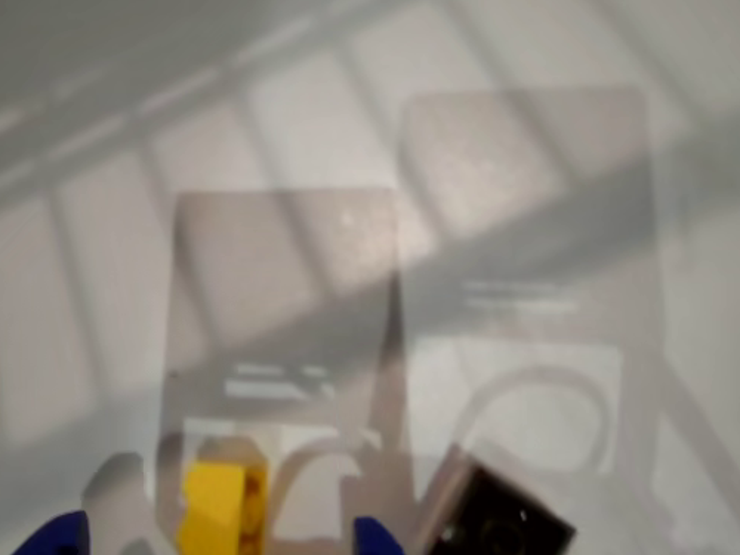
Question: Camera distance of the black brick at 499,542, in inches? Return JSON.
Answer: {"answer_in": 3.2}

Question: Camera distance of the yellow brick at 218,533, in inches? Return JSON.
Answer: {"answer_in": 3.3}

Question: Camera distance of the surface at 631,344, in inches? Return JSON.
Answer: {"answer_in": 3.7}

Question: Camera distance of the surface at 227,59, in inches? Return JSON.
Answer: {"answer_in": 4.9}

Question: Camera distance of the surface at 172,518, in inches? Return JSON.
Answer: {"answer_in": 3.9}

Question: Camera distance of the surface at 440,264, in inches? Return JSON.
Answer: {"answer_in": 4.1}

